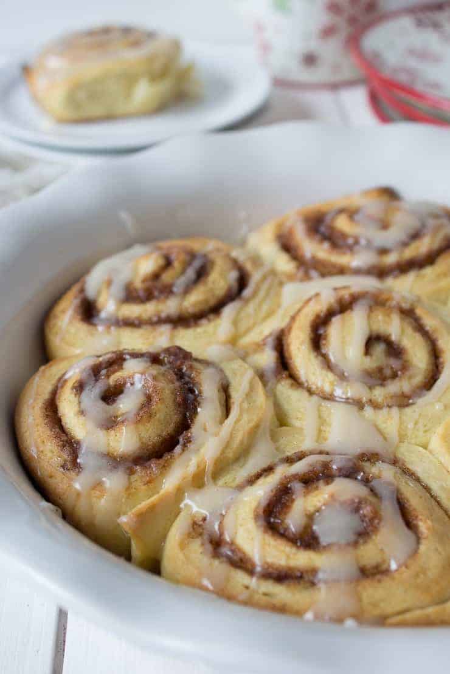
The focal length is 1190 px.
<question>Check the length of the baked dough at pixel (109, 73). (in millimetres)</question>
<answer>90 millimetres.</answer>
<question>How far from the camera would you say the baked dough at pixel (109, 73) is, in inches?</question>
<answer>Approximately 25.1 inches.</answer>
